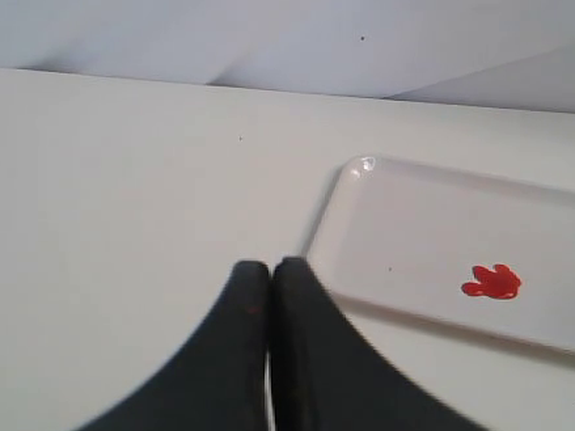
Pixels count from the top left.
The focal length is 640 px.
is the point at (546, 77) nearer to camera compared to the tray near (401, 228)
No.

Let me know whether the sauce blob near (490, 282) is farther from the camera than 90 centimeters.
No.

Which is at less depth: the point at (396, 415) or the point at (406, 169)?
The point at (396, 415).

What's the distance to the point at (109, 157) from the camera position?
53.9 centimeters.

Checking: how far is the point at (417, 325) from my camera right now?
39.6 centimeters.

The point at (53, 299) — depth?
39.8 centimeters.

Straight-line distance, the tray near (401, 228) to the sauce blob near (490, 282)?
7.4 centimeters.

